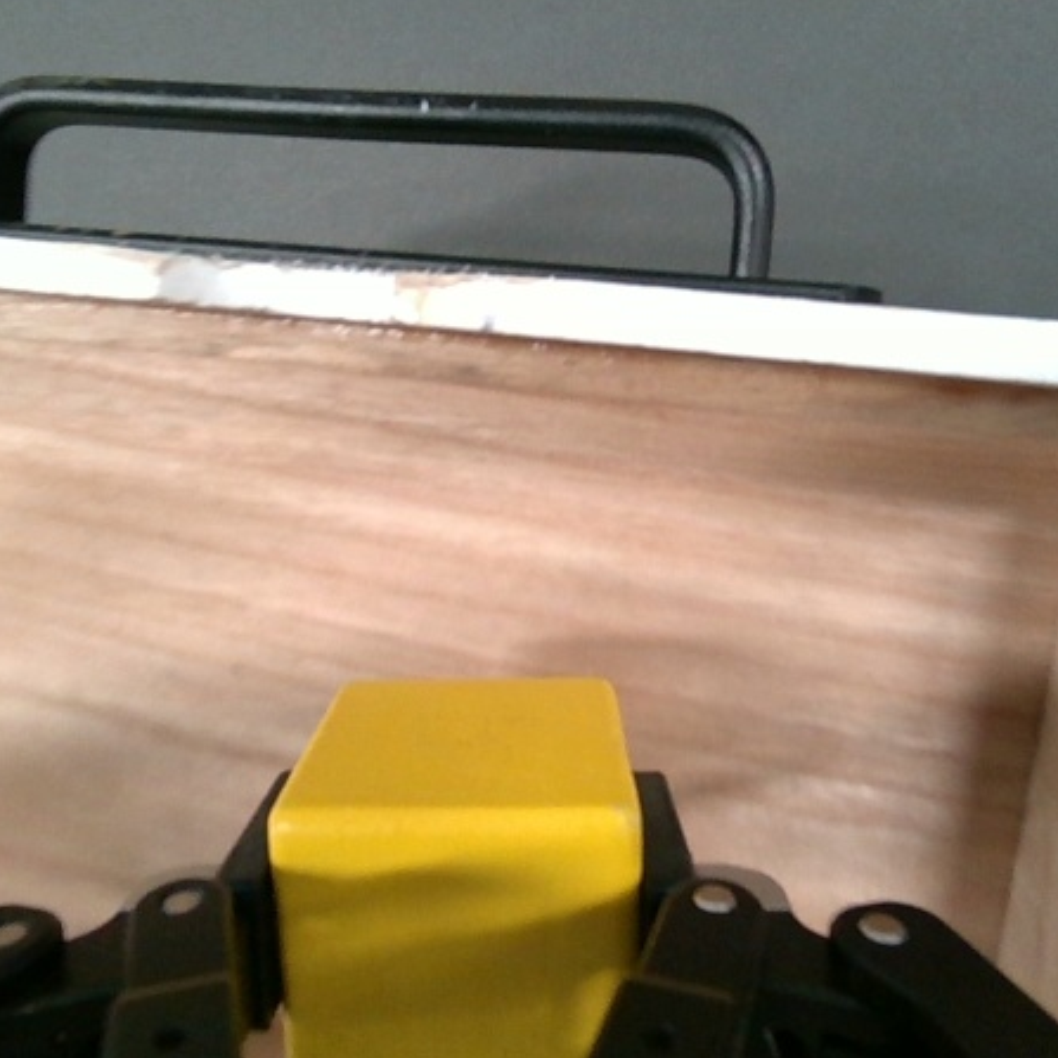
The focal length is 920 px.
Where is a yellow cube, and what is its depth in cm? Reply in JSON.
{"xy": [455, 824], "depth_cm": 12.1}
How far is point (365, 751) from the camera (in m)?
0.14
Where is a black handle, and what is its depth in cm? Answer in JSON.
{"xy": [10, 124], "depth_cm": 18.6}
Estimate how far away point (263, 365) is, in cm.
21.6
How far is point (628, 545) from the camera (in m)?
0.21
